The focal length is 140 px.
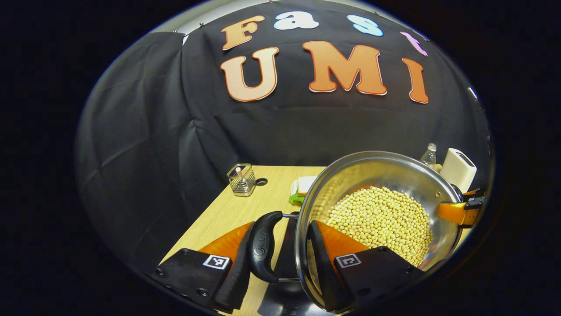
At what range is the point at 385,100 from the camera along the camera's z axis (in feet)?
1.432

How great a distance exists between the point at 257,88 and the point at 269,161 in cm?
43.6

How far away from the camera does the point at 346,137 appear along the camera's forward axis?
587 millimetres

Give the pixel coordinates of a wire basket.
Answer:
(241, 179)

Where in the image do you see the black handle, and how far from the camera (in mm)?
(263, 245), 87 mm

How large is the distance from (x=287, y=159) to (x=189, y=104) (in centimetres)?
69.6

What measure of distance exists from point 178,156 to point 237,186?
418 mm

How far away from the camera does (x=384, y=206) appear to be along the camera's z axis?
0.513 feet

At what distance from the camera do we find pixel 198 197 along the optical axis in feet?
2.218

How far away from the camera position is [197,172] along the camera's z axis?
0.696 m

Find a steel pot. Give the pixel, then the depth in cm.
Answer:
[394, 169], 17.5 cm

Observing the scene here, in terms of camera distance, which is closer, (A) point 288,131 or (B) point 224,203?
(B) point 224,203

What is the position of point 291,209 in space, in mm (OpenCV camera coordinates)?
(37, 177, 412)

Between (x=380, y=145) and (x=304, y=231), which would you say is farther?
(x=380, y=145)

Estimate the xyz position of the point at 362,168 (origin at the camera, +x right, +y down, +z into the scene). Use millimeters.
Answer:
(124, 15, 184)

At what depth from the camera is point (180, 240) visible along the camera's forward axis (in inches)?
10.82

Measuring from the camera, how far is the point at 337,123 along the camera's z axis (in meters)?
0.571

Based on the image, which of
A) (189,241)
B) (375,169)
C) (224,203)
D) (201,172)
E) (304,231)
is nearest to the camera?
(304,231)

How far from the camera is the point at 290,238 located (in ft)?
0.966

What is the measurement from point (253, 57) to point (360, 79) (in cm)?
50.6
